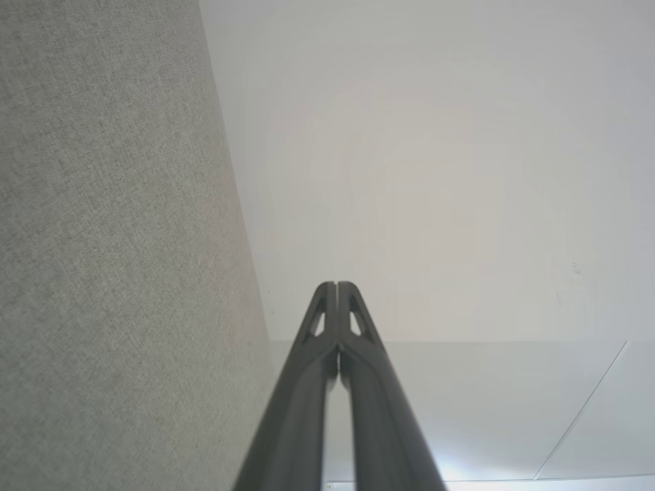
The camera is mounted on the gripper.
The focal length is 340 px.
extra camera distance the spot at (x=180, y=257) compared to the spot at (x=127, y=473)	0.058m
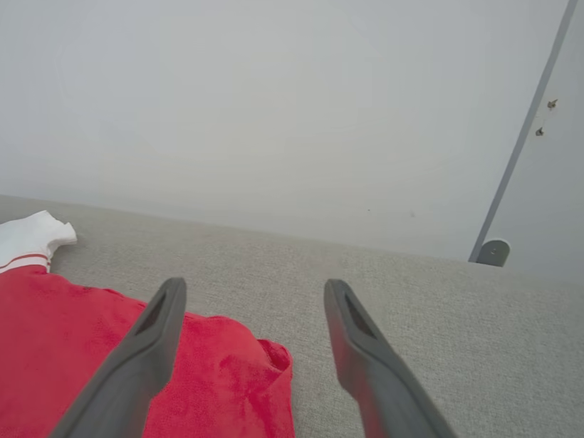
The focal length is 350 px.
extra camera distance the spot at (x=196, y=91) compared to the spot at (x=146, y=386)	0.452m
